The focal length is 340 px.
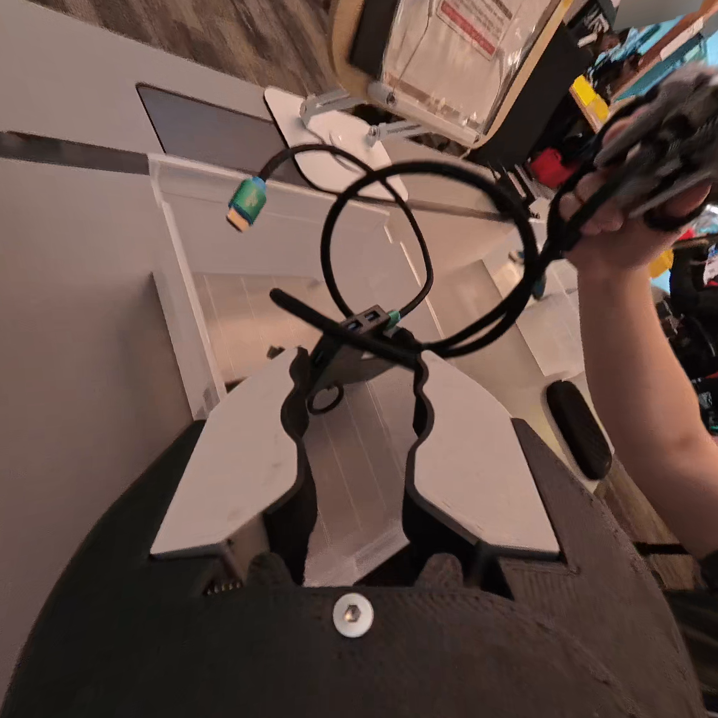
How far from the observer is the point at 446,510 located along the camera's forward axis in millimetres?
67

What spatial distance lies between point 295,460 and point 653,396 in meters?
0.460

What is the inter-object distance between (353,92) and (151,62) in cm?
22.3

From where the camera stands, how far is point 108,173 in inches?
12.03

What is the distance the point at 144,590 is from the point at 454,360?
0.481 metres

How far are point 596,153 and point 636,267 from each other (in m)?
0.111

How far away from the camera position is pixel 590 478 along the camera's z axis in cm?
58.9

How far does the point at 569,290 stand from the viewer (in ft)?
2.492

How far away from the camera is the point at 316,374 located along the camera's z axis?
0.665 feet

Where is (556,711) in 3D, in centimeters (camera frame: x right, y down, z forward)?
(2.4, 4.3, 3.9)

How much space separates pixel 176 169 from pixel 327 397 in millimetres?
211

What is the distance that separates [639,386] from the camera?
38.0cm

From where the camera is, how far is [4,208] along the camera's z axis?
0.248m

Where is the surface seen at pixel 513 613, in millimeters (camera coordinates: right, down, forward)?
(23, 37, 48)

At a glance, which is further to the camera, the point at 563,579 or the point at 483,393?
the point at 483,393

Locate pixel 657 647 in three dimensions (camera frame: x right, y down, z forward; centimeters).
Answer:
(4.3, 4.2, 4.7)

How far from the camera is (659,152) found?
0.155 meters

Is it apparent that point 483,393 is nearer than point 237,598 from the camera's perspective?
No

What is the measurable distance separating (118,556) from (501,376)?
22.44 inches

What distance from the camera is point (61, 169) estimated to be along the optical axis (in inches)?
11.17

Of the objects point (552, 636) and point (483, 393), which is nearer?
point (552, 636)
